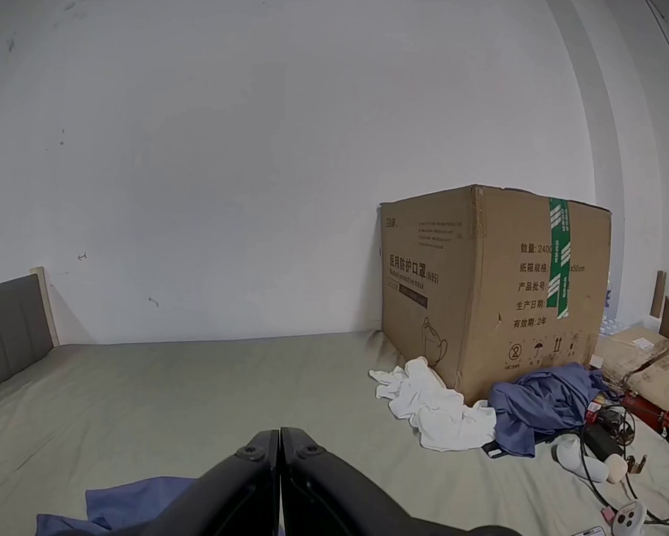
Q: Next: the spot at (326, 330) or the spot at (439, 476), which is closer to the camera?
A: the spot at (439, 476)
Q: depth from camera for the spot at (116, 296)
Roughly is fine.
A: 100 centimetres
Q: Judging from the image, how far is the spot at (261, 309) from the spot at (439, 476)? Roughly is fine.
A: 87 centimetres
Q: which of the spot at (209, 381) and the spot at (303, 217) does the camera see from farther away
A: the spot at (303, 217)
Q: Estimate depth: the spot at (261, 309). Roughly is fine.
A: 111 centimetres
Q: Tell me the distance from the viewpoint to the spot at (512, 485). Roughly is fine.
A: 36 centimetres
